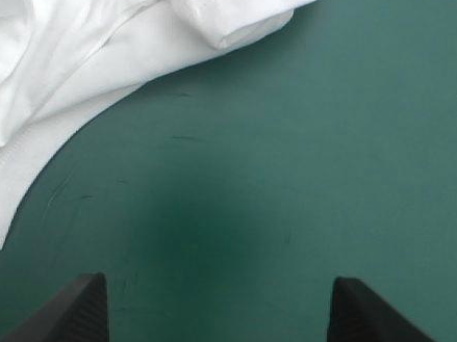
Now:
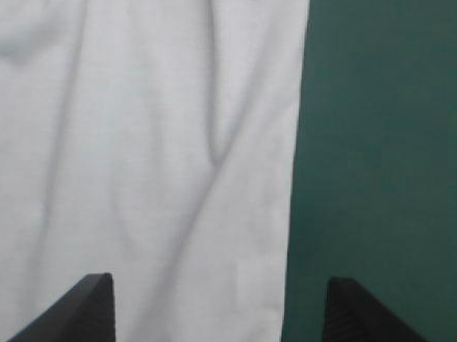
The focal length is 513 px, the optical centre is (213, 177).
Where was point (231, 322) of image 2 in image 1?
out of view
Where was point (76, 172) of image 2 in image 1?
hidden
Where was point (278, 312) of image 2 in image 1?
out of view
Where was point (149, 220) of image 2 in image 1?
out of view
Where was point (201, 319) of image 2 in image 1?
out of view
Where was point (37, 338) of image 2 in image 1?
on the gripper
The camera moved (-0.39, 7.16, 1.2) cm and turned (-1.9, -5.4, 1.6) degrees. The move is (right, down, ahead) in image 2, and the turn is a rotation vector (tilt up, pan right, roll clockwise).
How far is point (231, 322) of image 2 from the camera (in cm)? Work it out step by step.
In image 1: out of view, so can't triangulate
Depth ≈ 24.6 cm
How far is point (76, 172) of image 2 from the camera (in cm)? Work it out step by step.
In image 1: hidden, so can't triangulate
Depth ≈ 24.9 cm
